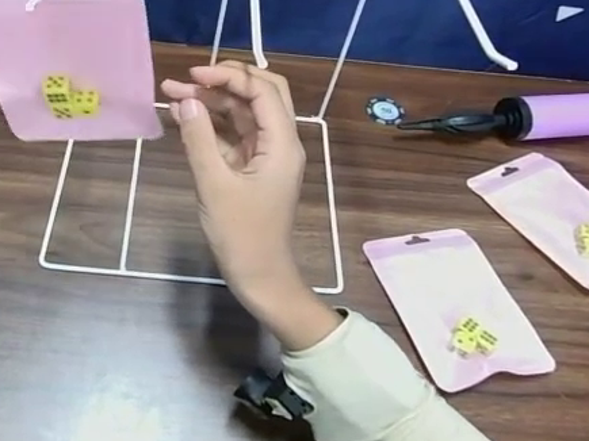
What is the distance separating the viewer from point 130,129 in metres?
0.407

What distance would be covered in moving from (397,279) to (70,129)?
32.5 centimetres

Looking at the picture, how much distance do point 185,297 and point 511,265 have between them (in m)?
0.296

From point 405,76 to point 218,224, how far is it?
17.86 inches

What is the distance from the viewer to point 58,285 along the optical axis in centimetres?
51.6

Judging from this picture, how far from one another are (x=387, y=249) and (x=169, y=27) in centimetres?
34.3

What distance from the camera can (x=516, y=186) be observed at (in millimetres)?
679

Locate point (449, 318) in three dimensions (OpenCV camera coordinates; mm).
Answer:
(123, 85, 578)

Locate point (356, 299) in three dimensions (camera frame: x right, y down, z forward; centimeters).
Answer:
(4.8, 7.1, 57.0)

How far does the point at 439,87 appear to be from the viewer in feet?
2.455

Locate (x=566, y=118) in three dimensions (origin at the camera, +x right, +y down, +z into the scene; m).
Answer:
(0.273, -0.119, 0.701)

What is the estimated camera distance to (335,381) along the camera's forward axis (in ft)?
1.239

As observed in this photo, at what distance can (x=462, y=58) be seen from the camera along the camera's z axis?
2.442 feet

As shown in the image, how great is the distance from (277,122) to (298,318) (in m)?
0.122

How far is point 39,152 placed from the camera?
0.574 m

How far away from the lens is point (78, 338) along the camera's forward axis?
0.497 m

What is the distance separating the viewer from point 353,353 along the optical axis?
0.377 metres
